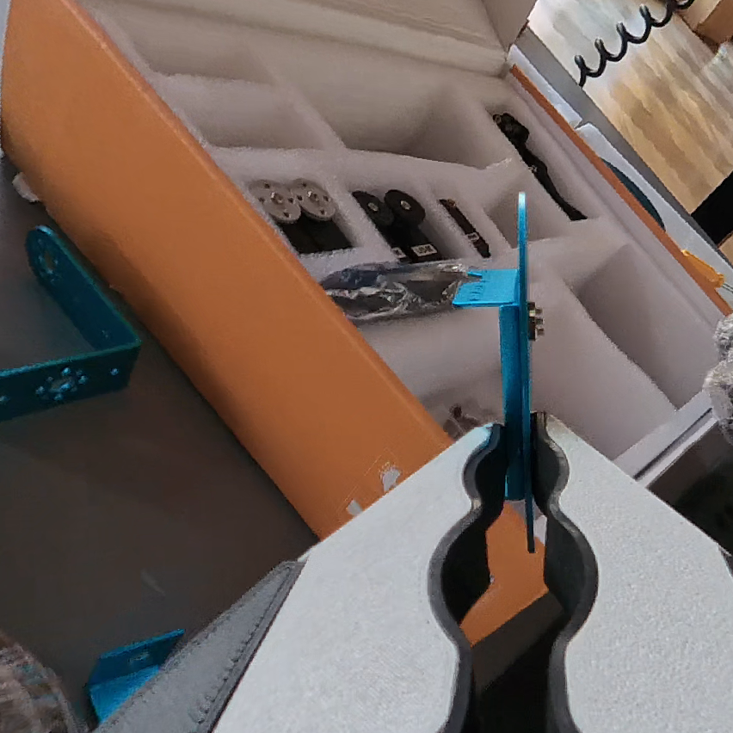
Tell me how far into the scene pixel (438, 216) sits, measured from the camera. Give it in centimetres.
36.0
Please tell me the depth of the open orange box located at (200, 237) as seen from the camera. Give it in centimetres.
27.7
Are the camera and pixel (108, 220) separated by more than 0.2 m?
Yes.
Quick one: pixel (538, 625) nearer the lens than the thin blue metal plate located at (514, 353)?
No.
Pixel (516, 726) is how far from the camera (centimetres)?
23.8
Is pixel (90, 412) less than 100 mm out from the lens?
No.
